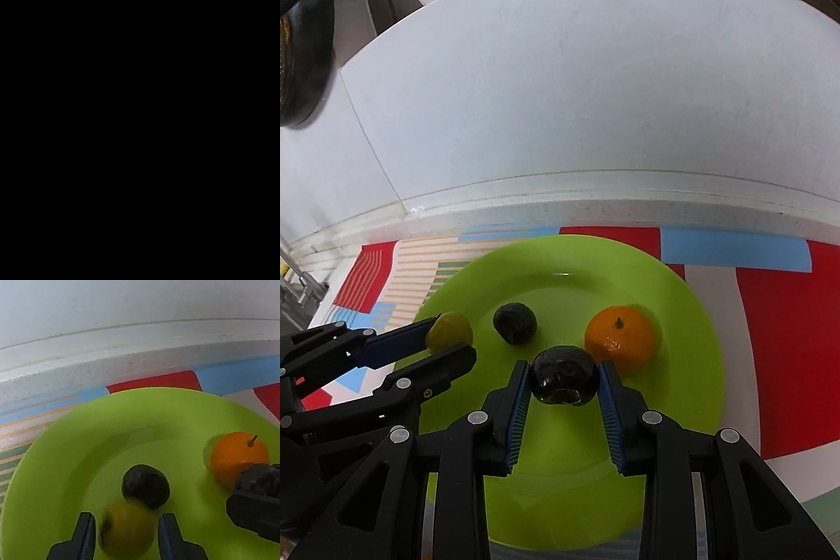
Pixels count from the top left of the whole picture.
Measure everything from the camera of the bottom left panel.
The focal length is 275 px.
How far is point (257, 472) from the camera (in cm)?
13.0
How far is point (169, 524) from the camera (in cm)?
10.7
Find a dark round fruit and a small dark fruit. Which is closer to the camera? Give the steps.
Dark round fruit: at (260, 481), depth ~ 12.7 cm
Small dark fruit: at (144, 485), depth ~ 15.3 cm
Comparison: 12.7 < 15.3
Answer: dark round fruit
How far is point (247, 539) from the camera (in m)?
0.158
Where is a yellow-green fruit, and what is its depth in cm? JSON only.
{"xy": [128, 535], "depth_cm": 11.4}
